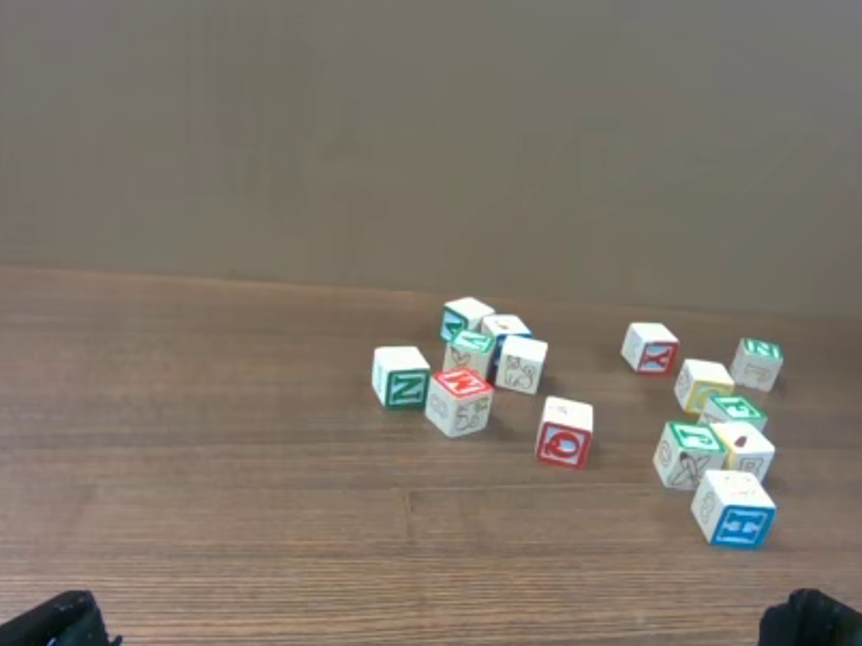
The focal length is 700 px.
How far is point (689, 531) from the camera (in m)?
0.390
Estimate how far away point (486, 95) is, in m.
0.552
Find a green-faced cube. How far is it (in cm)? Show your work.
Pixel: (398, 362)
Edge pixels: (401, 347), (401, 407)
Size in pixels = 407 - 347 = 60 px
True size ≈ 3.9 cm
Depth = focal length × true size / size in pixels = 700 × 3.9 / 60 = 45.5 cm
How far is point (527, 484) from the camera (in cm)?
40.6
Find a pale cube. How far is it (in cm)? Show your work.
Pixel: (732, 505)
Edge pixels: (691, 510), (775, 510)
Size in pixels = 775 - 691 = 84 px
True size ≈ 4.3 cm
Depth = focal length × true size / size in pixels = 700 × 4.3 / 84 = 35.8 cm
